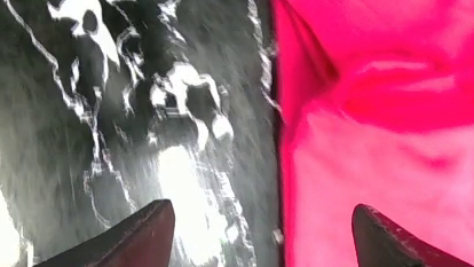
What forward distance along the gripper's pointing direction separates the fingertips from the cloth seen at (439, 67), in centimeters? Tell me briefly.
Answer: About 10.2 cm along the axis.
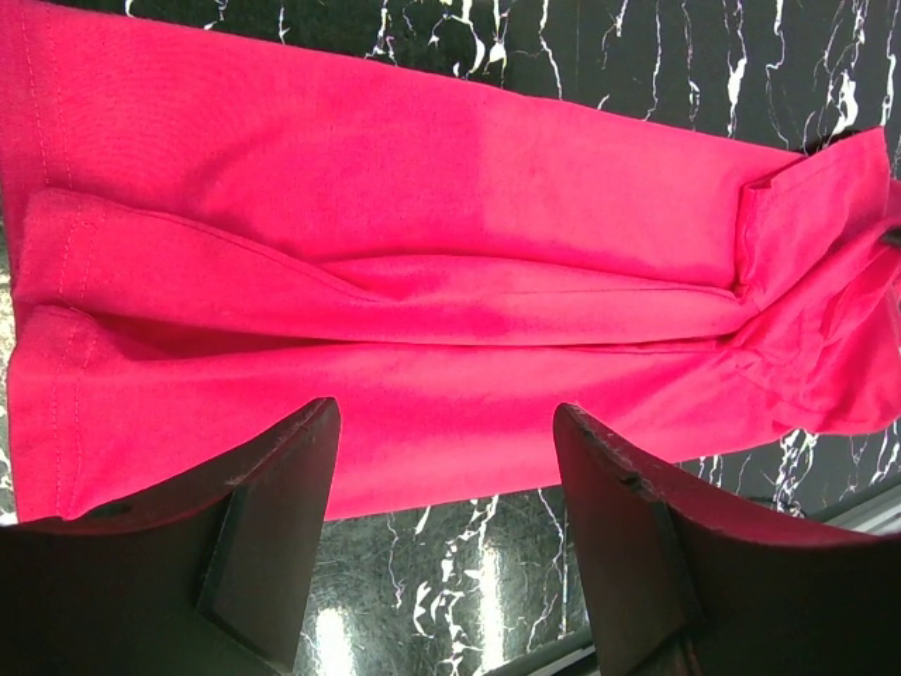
What forward distance along the gripper's pointing direction separates the fingertips from the cloth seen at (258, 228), in centimeters? Tell me briefly.
Answer: About 9.6 cm along the axis.
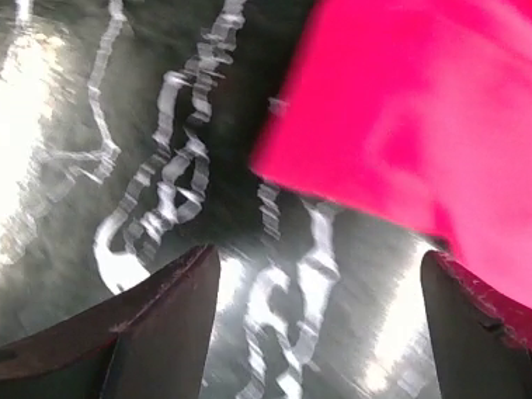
What forward distance along the gripper's pointing direction separates the fingertips from the pink cloth seen at (531, 82), in centimeters? Tell me briefly.
Answer: About 7.2 cm along the axis.
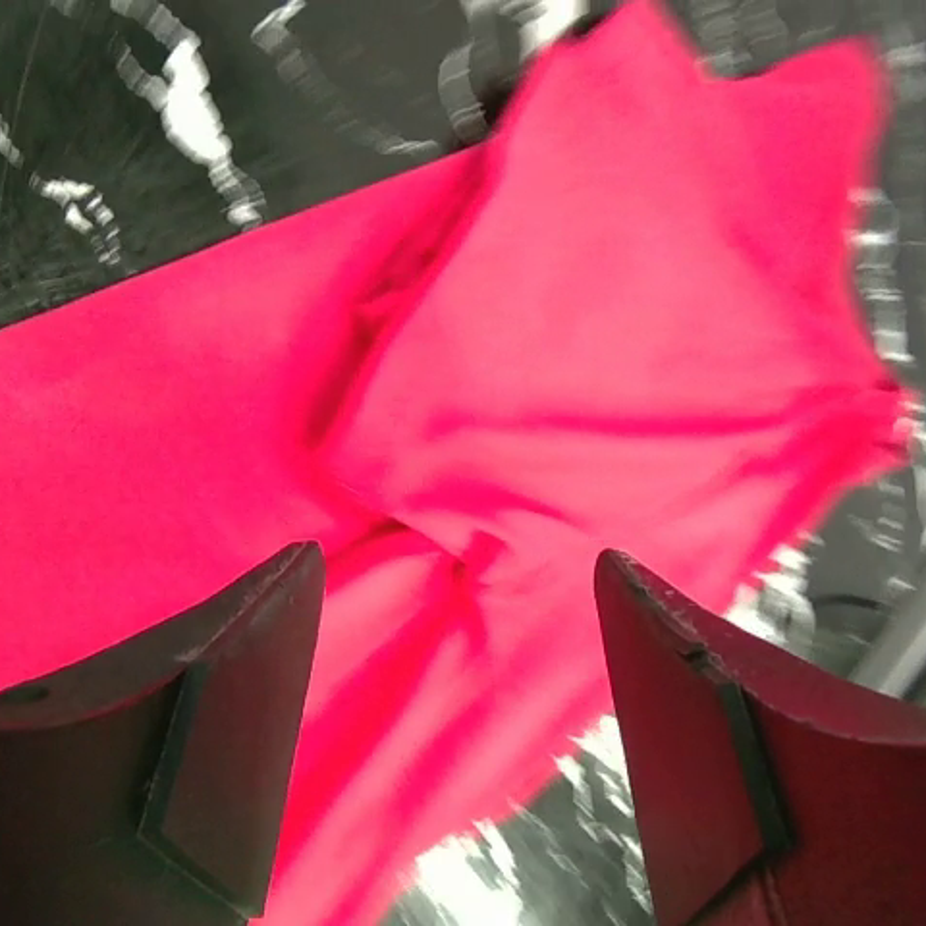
What forward distance along the gripper's pointing direction separates the fingertips from the cloth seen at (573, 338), in centimeters? Tell me briefly.
Answer: About 11.1 cm along the axis.
